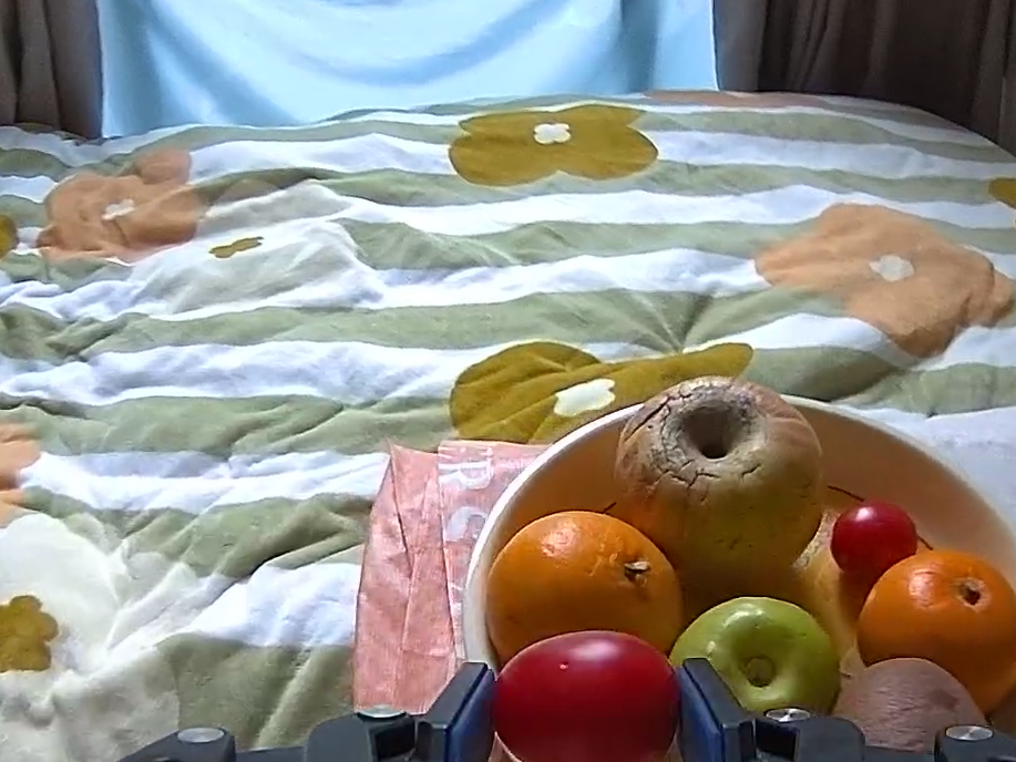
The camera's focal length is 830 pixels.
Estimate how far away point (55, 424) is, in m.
0.665
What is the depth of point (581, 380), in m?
0.673
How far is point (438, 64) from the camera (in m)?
1.321
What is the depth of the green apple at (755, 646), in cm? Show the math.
Physical span ≈ 4.3 cm
Endpoints: (703, 614), (835, 697)
Apparent span = √((835 − 703)² + (697 − 614)²) = 156 px
Depth = focal length × physical span / apparent span = 830 × 4.3 / 156 = 22.9 cm
